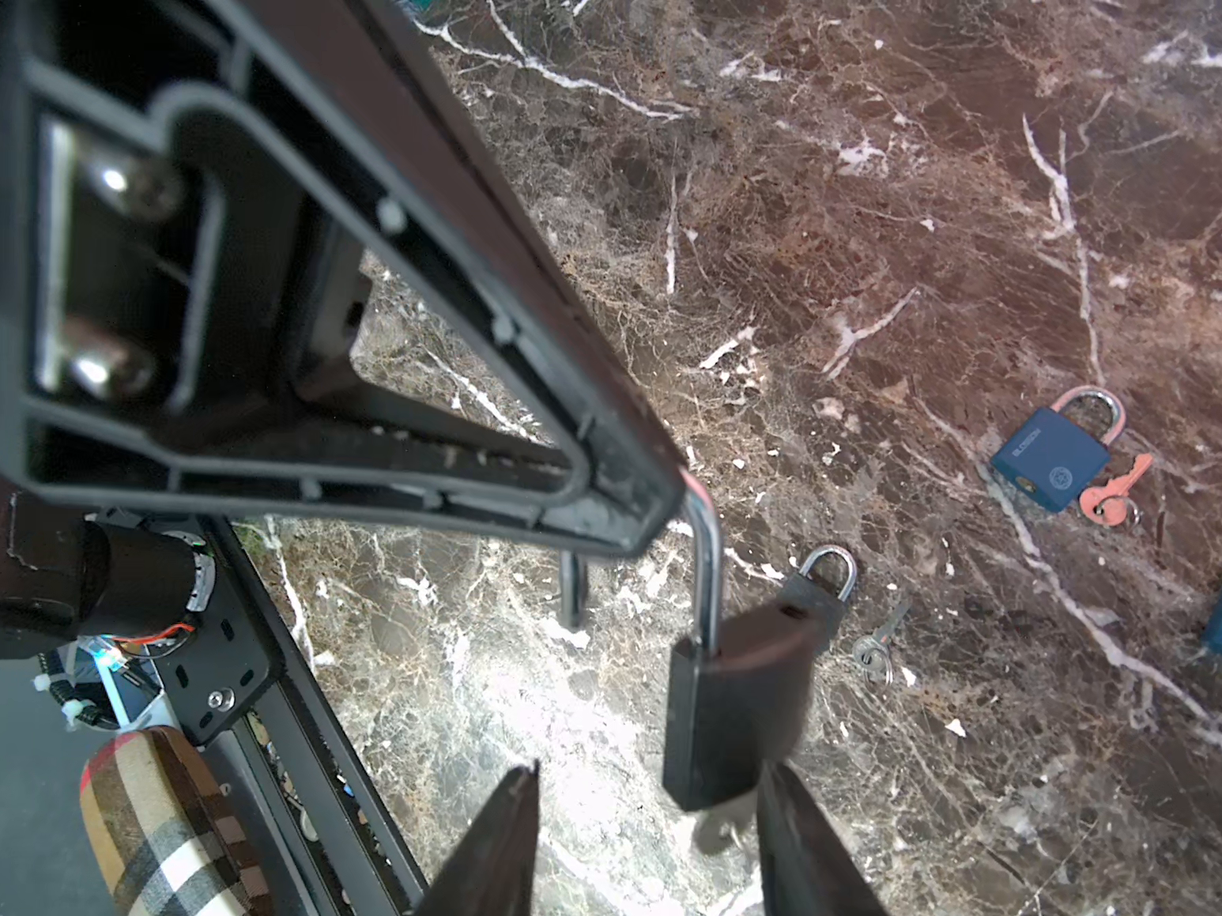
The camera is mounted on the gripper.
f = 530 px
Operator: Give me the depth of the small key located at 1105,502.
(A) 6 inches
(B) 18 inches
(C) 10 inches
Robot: (C) 10 inches
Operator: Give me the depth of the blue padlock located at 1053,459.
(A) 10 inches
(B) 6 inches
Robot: (A) 10 inches
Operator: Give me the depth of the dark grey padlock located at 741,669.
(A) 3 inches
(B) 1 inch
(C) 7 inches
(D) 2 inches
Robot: (A) 3 inches
